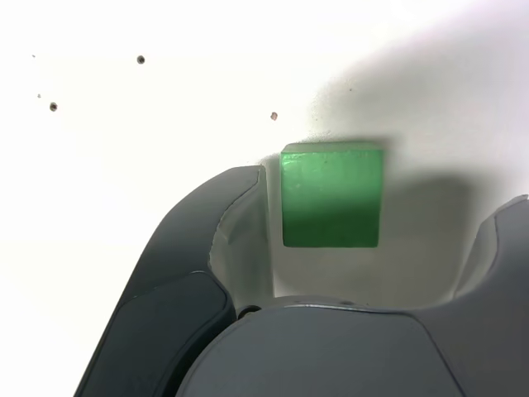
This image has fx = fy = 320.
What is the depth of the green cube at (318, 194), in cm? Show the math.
Physical span ~ 4.0 cm
Edges: (281, 194), (382, 194)
Span in the image = 382 - 281 = 101 px
Distance from the camera = focal length * physical span / span in the image = 320 * 4.0 / 101 = 12.7 cm
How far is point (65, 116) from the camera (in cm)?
17.6
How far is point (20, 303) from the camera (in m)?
0.213
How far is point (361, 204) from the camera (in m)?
0.130
